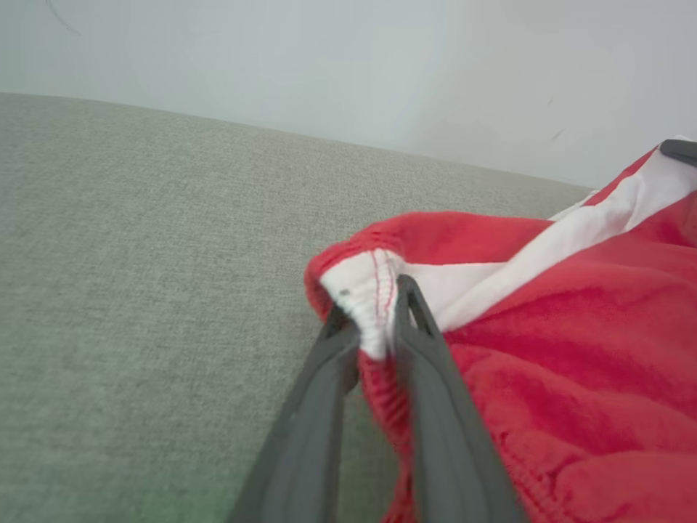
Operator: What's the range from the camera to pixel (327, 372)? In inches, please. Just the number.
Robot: 2.7
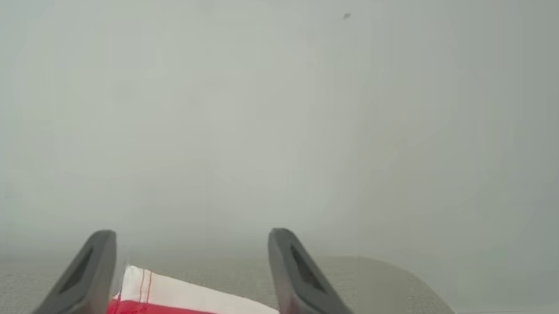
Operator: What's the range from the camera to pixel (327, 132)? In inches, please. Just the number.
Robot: 18.7
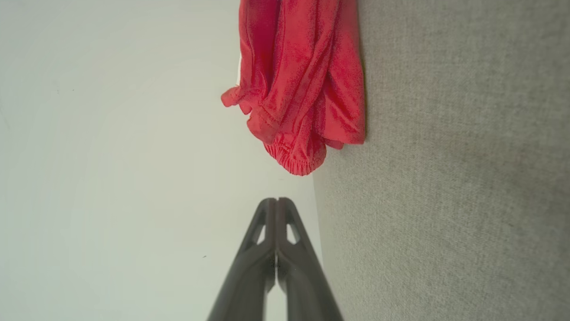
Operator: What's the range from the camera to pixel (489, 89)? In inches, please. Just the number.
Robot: 4.4
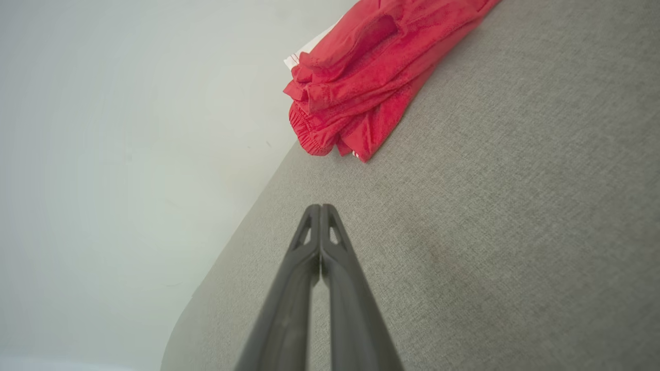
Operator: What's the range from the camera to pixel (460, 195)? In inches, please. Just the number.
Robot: 5.9
